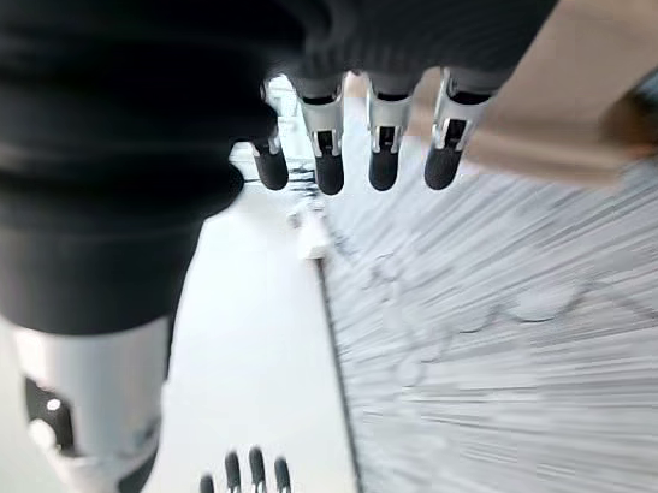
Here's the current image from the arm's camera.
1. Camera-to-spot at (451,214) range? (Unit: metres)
The depth is 1.191 meters.
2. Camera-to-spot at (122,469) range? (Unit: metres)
Its depth is about 0.082 meters.
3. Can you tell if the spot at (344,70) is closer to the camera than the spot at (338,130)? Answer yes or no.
yes
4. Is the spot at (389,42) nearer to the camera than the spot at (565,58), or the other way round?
The spot at (389,42).
